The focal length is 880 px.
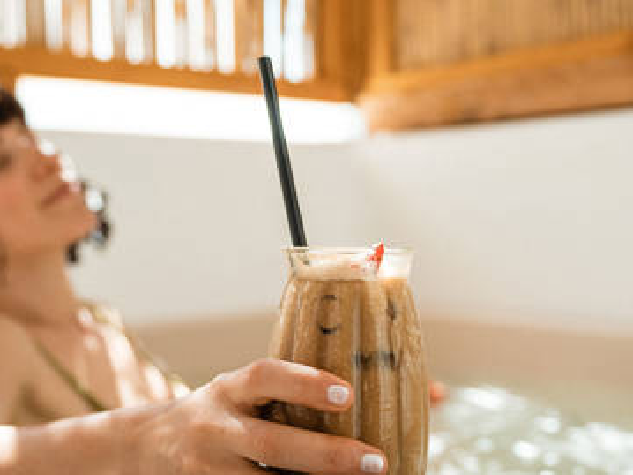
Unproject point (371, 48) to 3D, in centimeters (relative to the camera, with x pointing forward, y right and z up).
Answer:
(353, 22, 76)

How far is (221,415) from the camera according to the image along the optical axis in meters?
0.63

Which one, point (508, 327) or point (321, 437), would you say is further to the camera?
point (508, 327)

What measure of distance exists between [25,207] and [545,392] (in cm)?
141

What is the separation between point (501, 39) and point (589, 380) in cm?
134

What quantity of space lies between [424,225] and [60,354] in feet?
6.32

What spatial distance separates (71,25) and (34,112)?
1.06ft

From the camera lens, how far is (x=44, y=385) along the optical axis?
1.13 metres

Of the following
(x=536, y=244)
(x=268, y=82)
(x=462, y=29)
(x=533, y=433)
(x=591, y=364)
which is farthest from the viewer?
(x=462, y=29)

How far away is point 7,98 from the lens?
1397 millimetres

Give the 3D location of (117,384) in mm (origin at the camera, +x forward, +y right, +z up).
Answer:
(1307, -292, -214)

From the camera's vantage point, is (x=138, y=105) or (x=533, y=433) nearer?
(x=533, y=433)

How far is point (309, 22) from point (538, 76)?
3.21ft

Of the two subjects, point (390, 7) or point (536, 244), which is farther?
point (390, 7)

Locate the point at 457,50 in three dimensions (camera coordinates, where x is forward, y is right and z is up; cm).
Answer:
(322, 52, 69)

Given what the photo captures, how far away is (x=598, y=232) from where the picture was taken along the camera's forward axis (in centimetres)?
256

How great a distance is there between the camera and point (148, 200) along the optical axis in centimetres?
255

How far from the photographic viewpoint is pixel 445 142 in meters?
2.96

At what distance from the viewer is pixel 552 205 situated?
266 centimetres

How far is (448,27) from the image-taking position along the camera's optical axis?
324 centimetres

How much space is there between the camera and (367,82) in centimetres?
355

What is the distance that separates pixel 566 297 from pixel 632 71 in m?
0.73

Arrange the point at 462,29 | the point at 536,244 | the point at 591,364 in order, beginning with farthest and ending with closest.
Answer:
the point at 462,29, the point at 536,244, the point at 591,364
